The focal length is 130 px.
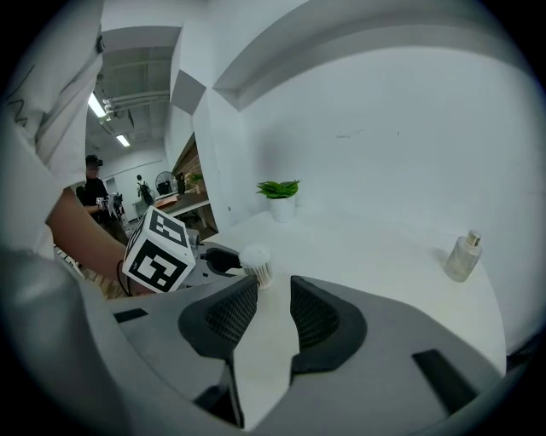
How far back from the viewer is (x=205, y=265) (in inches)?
6.70

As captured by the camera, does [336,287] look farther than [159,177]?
No

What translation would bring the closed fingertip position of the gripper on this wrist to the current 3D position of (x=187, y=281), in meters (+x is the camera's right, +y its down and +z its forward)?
(-0.097, 0.030, 0.022)

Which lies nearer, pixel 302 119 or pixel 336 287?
pixel 336 287

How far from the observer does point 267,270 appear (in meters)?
0.22

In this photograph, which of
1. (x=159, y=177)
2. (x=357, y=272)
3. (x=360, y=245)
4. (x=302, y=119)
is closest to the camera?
(x=357, y=272)

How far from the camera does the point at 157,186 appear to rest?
3366 mm

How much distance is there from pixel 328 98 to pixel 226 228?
948mm

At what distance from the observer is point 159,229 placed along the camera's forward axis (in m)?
0.11

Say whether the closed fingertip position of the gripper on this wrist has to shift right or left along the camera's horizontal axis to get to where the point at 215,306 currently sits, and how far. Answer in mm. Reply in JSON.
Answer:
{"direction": "left", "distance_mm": 26}

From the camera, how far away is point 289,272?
0.852 feet

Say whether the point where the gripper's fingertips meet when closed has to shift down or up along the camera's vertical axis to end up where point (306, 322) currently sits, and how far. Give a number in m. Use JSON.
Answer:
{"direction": "down", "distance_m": 0.026}

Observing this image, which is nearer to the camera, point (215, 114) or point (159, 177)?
point (215, 114)

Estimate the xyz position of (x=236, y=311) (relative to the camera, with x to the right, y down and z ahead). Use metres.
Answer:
(-0.026, 0.070, 0.077)

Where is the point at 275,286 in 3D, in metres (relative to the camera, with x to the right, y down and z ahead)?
(0.005, 0.144, 0.233)

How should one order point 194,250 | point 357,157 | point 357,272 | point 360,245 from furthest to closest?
point 357,157
point 360,245
point 357,272
point 194,250

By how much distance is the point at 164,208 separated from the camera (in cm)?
126.0

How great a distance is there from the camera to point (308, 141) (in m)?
0.46

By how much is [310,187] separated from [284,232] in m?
0.24

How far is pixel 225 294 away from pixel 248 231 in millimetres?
394

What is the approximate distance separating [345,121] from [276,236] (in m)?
0.45

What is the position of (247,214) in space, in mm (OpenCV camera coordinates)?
(-172, 5, 874)

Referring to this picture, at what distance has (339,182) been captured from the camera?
1.426ft

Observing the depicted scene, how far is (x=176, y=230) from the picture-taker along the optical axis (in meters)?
0.14

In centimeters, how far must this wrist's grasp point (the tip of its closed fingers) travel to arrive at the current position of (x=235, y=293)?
3.3

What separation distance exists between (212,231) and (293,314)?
8.022 feet

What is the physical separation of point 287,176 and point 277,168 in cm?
7.1
